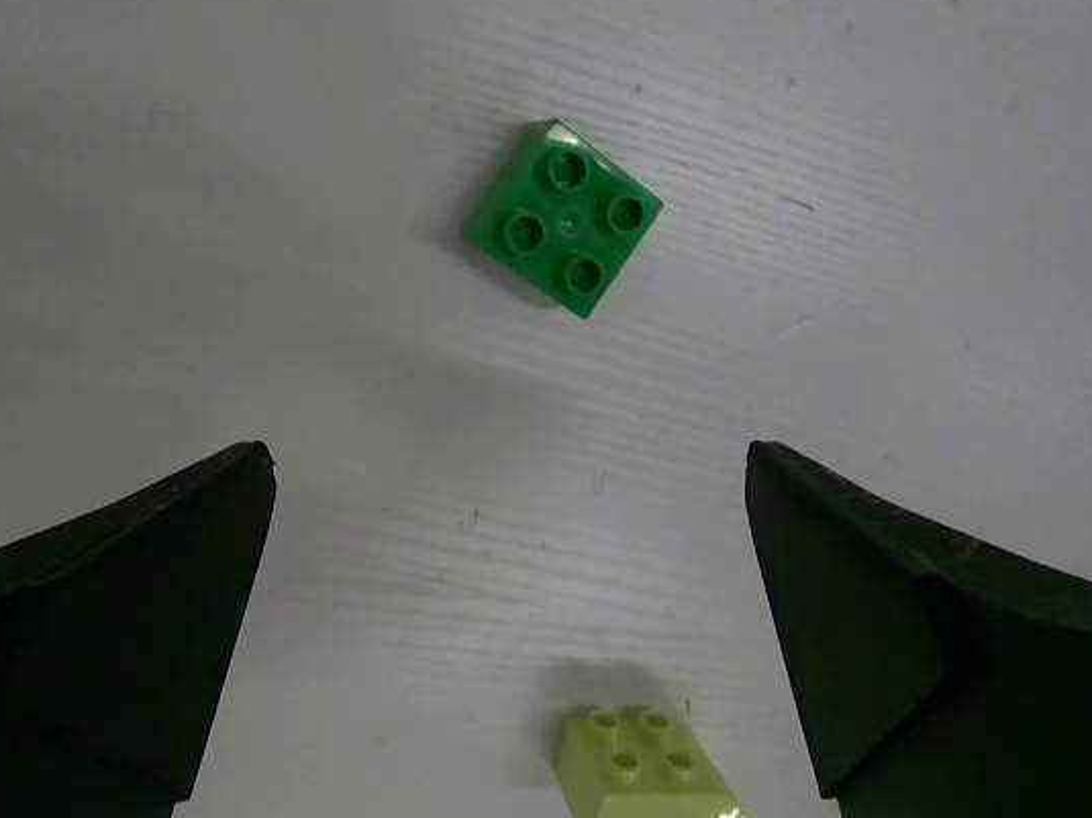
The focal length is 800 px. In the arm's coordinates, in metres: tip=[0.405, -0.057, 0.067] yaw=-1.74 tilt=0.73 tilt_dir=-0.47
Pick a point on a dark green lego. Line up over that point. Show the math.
Dark green lego: at (562, 217)
Where the gripper would land: (460, 403)
Error right in the image ~ 0.019 m
Error up in the image ~ 0.044 m
Image right, in the arm's axes = (cos(yaw), sin(yaw)) = (cos(-1.74), sin(-1.74)) = (-0.168, -0.986)
Image up, in the arm's axes = (-sin(yaw), cos(yaw)) = (0.986, -0.168)
Move = error right * image right + error up * image up = 0.019 * (-0.168, -0.986) + 0.044 * (0.986, -0.168) = (0.040, -0.026) m
Target = tip + move = (0.405, -0.057) + (0.040, -0.026) = (0.445, -0.083) m
Length of the move = sqrt(0.040**2 + (-0.026)**2) = 0.048 m
Lined up before the move (within 0.02 m)? 0.048 >= 0.02, so no
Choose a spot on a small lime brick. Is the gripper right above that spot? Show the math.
Small lime brick: at (639, 780)
Where the gripper would land: (460, 403)
Error right in the image ~ 0.041 m
Error up in the image ~ -0.099 m
Image right, in the arm's axes = (cos(yaw), sin(yaw)) = (cos(-1.74), sin(-1.74)) = (-0.168, -0.986)
Image up, in the arm's axes = (-sin(yaw), cos(yaw)) = (0.986, -0.168)
Move = error right * image right + error up * image up = 0.041 * (-0.168, -0.986) + (-0.099) * (0.986, -0.168) = (-0.105, -0.024) m
Target = tip + move = (0.405, -0.057) + (-0.105, -0.024) = (0.300, -0.081) m
Length of the move = sqrt((-0.105)**2 + (-0.024)**2) = 0.108 m
Lined up (within 0.02 m)? 0.108 >= 0.02, so no
